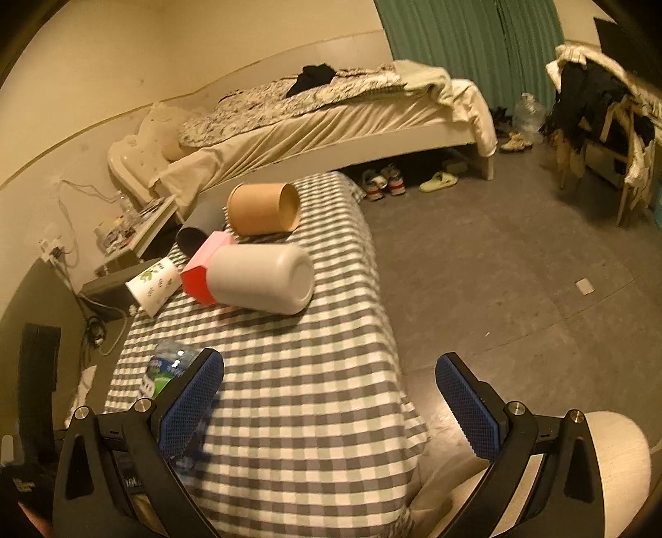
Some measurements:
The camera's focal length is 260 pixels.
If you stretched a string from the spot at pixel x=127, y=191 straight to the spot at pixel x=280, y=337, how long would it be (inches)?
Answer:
62.6
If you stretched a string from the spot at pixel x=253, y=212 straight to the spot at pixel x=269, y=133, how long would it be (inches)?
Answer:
38.8
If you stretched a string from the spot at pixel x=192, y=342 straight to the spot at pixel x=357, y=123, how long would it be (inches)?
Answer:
46.5
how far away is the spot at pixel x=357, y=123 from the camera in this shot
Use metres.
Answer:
1.062
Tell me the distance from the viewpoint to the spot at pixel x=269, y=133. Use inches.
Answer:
42.6
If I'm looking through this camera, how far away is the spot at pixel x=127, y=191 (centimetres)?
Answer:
111.8
